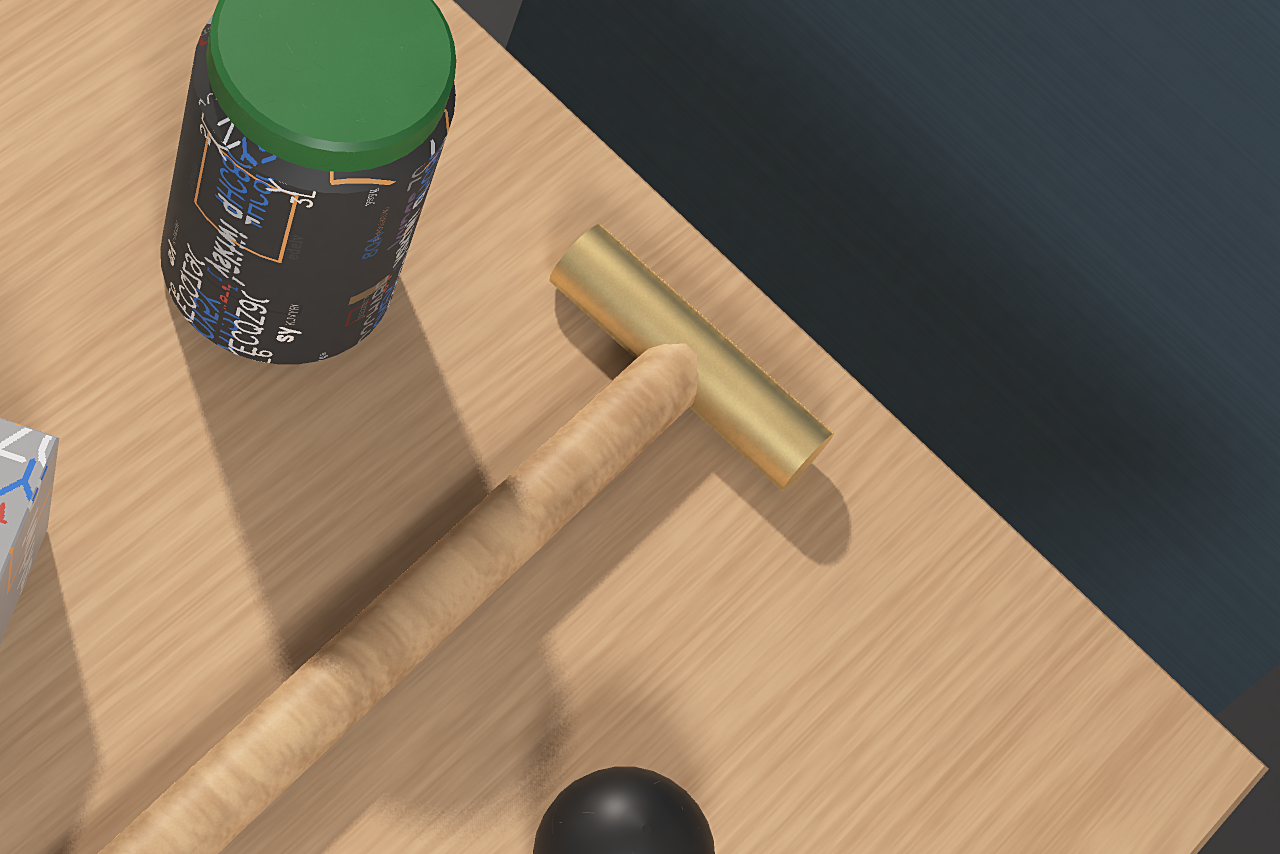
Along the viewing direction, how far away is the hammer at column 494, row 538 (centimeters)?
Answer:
~85.1 cm
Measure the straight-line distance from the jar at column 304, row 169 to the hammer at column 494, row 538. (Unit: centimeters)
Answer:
~14.1 cm
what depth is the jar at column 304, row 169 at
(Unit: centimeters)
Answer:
~78.5 cm
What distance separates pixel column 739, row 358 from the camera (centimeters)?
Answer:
~90.6 cm
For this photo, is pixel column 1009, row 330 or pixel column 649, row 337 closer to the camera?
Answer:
pixel column 649, row 337
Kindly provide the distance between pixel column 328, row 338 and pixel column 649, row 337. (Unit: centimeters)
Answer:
~11.1 cm
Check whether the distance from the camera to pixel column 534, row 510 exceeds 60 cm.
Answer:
yes
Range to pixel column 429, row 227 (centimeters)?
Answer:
~92.9 cm
